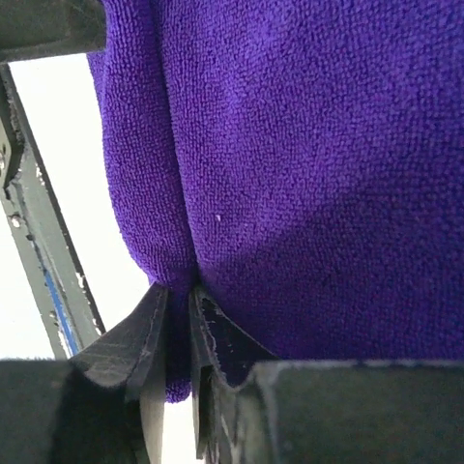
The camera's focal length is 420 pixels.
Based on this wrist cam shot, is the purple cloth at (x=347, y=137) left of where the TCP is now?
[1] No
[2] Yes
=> 1
